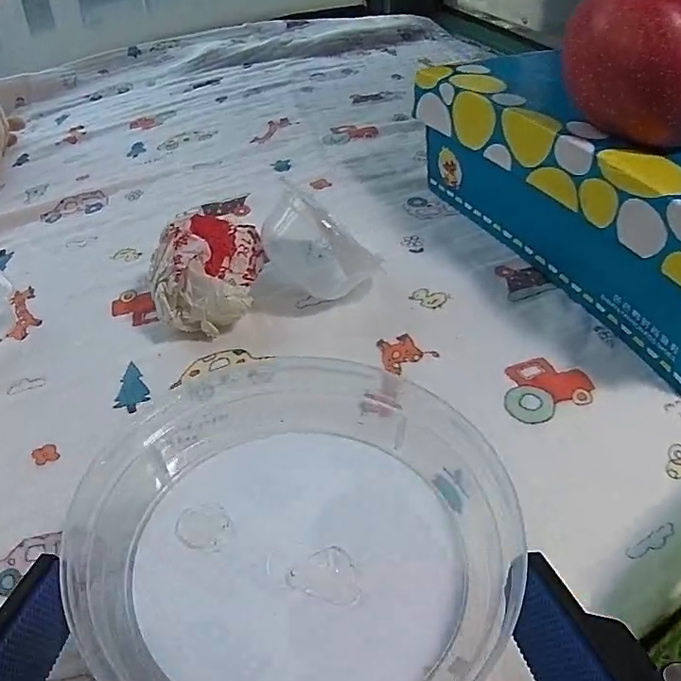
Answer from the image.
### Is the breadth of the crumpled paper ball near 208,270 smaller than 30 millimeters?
No

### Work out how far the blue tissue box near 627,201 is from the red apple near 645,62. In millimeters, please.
62 millimeters

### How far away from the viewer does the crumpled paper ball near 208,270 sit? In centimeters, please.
26 centimeters

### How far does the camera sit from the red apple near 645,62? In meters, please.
0.17 meters

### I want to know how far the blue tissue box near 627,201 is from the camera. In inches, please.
8 inches

